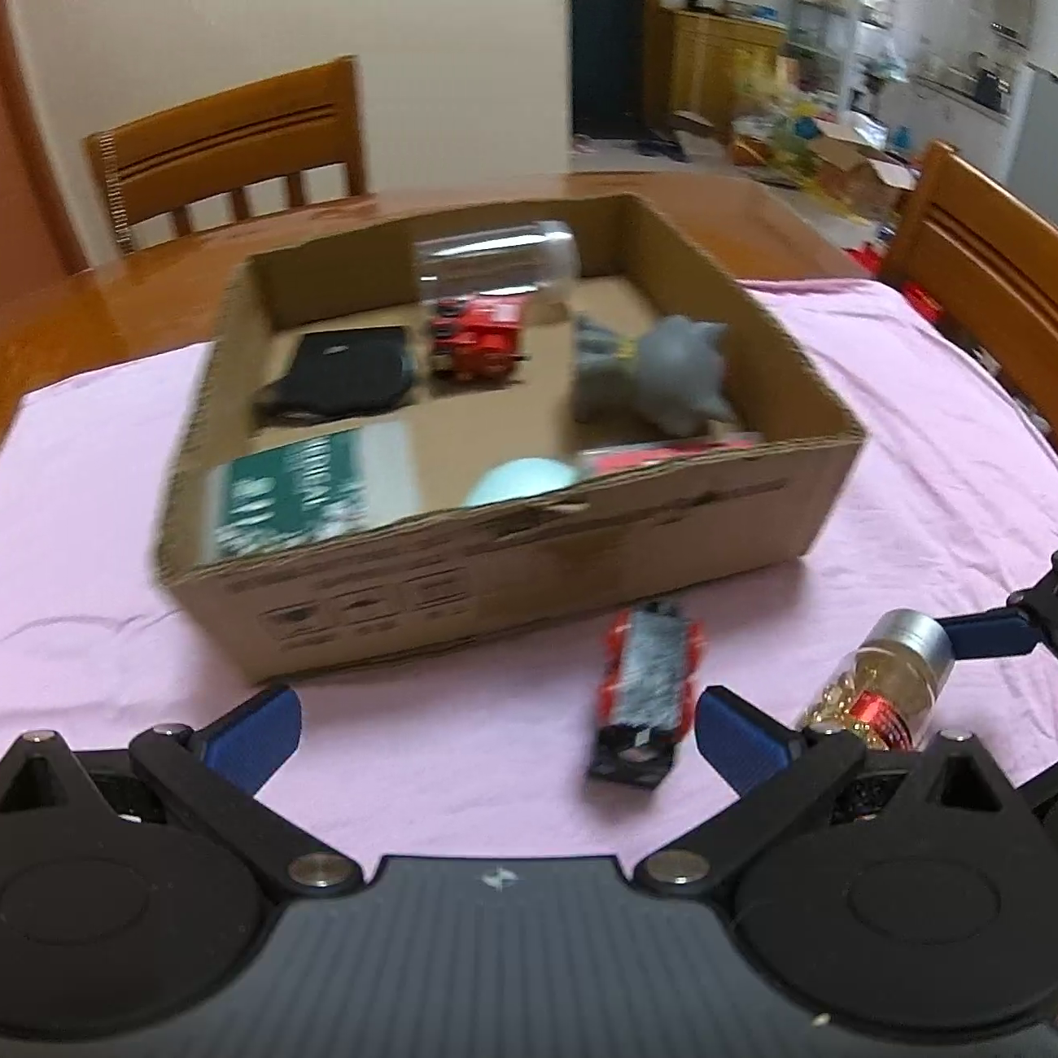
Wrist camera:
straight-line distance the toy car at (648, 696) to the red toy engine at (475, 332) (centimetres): 21
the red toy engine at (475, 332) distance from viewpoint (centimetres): 30
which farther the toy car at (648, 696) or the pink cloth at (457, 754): pink cloth
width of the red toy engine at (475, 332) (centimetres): 4
